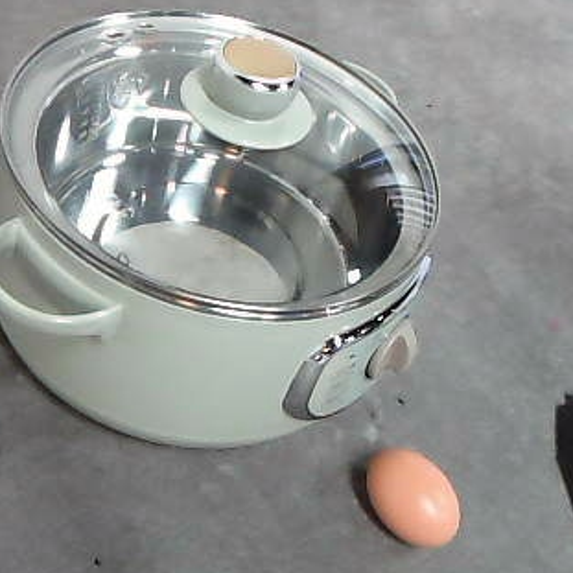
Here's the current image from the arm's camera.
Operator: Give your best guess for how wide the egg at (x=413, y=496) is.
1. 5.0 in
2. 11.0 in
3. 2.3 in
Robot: 3
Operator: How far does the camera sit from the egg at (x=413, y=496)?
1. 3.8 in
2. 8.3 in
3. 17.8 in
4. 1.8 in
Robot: 3
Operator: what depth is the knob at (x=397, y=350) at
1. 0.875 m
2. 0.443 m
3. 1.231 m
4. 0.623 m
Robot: 2
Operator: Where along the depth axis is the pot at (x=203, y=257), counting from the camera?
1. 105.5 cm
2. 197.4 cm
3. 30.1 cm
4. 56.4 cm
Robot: 4
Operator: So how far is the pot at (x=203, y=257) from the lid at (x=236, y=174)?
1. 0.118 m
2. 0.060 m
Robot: 2
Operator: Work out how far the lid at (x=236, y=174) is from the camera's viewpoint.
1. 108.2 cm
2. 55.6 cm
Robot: 2
